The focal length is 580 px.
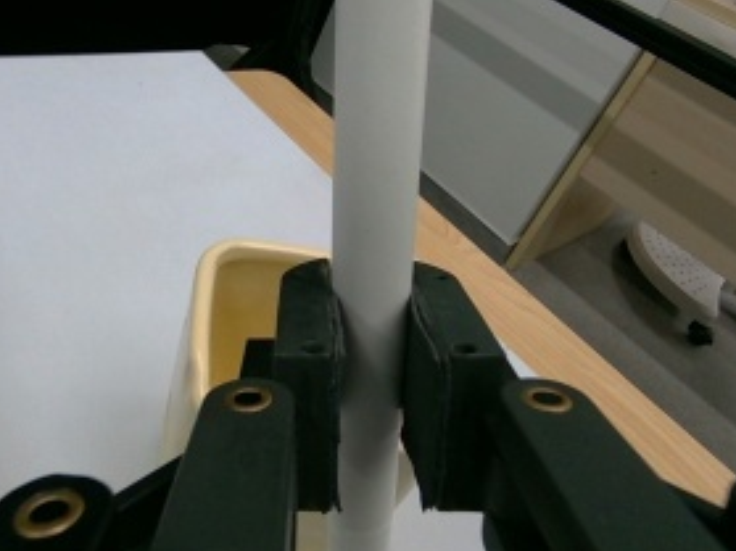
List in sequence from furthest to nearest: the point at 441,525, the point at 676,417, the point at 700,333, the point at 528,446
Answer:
the point at 700,333 → the point at 676,417 → the point at 441,525 → the point at 528,446

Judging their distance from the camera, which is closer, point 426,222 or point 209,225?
point 209,225

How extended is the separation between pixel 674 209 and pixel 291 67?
0.93 m

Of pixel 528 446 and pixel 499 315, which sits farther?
pixel 499 315

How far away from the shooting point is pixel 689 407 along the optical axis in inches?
57.30

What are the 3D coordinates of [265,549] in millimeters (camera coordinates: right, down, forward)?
(-9, 23, 48)

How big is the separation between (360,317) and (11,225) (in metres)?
0.30

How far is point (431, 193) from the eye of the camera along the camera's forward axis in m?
1.67

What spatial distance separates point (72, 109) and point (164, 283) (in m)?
0.19

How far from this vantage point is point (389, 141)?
3.17 inches

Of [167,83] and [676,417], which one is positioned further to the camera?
[676,417]

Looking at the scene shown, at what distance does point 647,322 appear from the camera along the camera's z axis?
165.9cm

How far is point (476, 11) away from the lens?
1421 mm

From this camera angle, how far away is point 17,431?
9.11 inches

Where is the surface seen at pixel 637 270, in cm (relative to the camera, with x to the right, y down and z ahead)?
(82.8, -1.7, 185.4)

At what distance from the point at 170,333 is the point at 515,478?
0.26m

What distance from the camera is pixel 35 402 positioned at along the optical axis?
0.798ft

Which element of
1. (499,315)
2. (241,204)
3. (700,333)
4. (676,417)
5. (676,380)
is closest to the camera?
(241,204)

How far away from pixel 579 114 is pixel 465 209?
0.40 meters

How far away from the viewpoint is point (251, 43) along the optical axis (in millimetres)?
1356

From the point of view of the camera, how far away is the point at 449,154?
1591 mm

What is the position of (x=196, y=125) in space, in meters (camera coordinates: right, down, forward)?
(-0.139, -0.122, 0.451)

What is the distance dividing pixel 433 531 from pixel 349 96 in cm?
24.0
